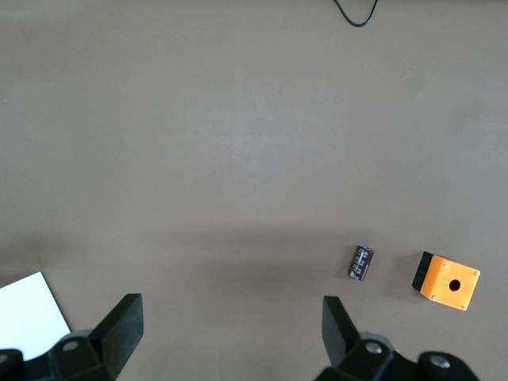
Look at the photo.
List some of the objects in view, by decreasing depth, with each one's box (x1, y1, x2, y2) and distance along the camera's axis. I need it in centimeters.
1. black battery: [348, 246, 375, 281], 58.1 cm
2. orange box: [412, 252, 480, 310], 54.9 cm
3. white square panel: [0, 272, 70, 361], 54.5 cm

